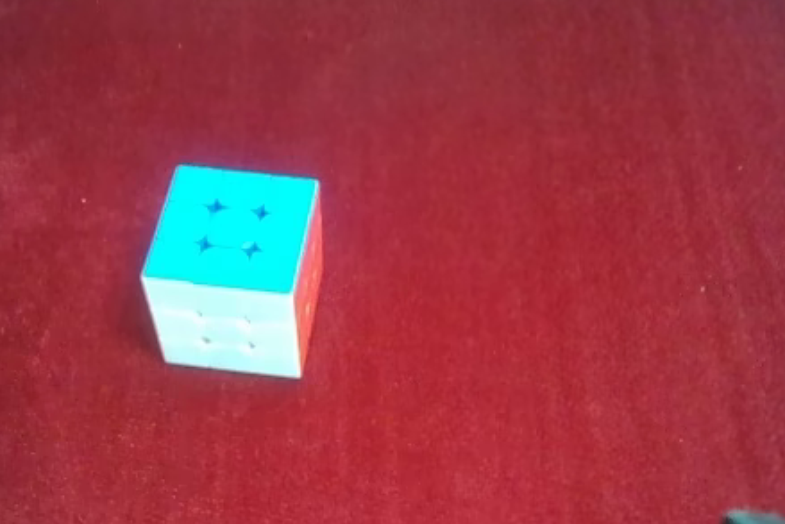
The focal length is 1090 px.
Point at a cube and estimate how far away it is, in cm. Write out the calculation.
Location: (233, 265)
Opposite edges: (220, 369), (242, 172)
Apparent size = sqrt((242 - 220)^2 + (369 - 172)^2) = 198 px
True size ≈ 7.6 cm
Depth = focal length * true size / apparent size = 1090 * 7.6 / 198 = 41.8 cm
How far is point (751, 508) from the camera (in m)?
0.390
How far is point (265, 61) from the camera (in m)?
0.525
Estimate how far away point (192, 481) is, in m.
0.403
